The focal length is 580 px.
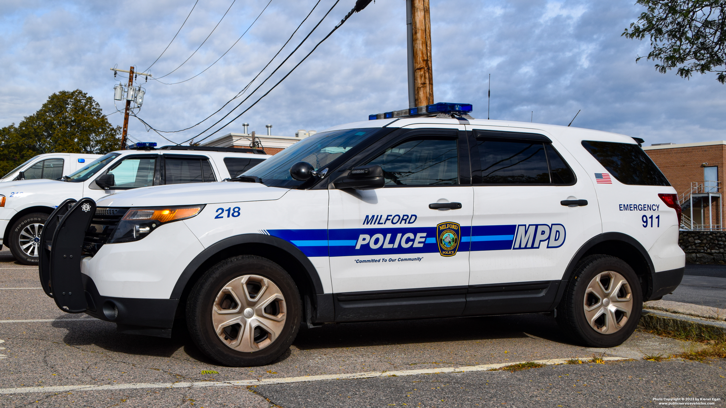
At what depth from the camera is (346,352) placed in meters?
4.71

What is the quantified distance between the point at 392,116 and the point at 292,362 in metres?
2.40

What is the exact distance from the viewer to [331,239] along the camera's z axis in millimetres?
4285

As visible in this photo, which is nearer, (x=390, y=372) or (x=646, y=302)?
(x=390, y=372)

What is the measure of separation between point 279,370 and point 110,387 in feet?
3.65

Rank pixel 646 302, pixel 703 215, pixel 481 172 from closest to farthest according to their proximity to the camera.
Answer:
pixel 481 172 → pixel 646 302 → pixel 703 215

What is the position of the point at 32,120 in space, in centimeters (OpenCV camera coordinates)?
(-3026, -769, 5344)

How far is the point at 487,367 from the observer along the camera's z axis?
4328 mm

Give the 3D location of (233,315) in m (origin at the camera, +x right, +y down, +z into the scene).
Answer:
(-0.90, 0.77, 4.05)

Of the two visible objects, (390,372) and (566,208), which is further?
(566,208)

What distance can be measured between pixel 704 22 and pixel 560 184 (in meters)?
8.33

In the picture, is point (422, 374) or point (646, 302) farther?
point (646, 302)

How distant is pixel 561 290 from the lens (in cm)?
496

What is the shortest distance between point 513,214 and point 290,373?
217 centimetres

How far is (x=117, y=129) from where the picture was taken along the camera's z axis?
160 ft

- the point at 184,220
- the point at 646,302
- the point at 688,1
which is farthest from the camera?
the point at 688,1

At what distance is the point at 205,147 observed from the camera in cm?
1059

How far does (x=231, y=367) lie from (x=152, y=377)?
1.79ft

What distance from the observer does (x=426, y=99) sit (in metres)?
9.99

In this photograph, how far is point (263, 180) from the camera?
4.70 metres

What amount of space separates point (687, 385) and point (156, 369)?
362 cm

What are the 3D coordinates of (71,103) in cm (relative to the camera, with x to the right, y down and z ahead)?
(-2462, -852, 4934)

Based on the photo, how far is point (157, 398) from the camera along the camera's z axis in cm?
336
